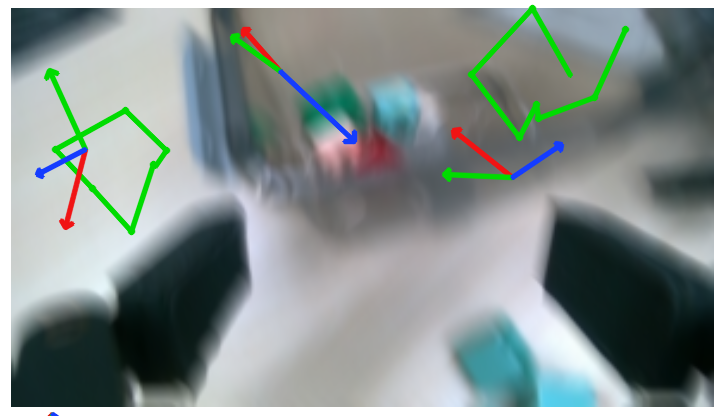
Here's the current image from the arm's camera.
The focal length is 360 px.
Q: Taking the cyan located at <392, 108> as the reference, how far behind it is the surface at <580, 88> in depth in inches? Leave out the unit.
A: 2.0
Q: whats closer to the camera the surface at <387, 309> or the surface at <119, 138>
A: surface at <387, 309>
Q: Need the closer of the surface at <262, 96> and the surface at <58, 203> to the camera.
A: surface at <262, 96>
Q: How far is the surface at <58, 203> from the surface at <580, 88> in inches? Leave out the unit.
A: 17.6
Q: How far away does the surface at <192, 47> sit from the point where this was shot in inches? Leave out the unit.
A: 7.6
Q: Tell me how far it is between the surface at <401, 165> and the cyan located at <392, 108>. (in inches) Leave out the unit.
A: 5.5
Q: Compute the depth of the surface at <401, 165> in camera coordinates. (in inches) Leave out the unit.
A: 5.5
